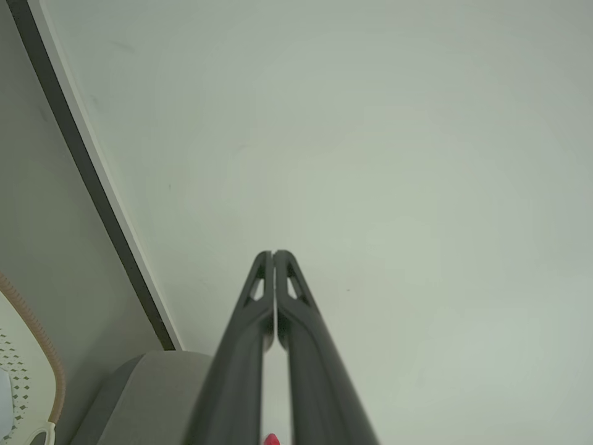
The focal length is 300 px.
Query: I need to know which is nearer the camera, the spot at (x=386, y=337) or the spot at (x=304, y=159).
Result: The spot at (x=304, y=159)
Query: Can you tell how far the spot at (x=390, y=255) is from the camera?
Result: About 76.2 centimeters
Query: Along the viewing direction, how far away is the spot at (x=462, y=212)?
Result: About 70.9 centimeters
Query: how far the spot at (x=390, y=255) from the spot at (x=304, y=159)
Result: About 32.7 centimeters
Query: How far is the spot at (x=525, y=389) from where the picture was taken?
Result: About 103.5 centimeters
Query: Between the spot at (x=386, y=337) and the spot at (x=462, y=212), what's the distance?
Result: About 42.5 centimeters
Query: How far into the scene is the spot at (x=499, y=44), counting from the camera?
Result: About 55.3 centimeters
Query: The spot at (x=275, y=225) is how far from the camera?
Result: About 71.5 centimeters
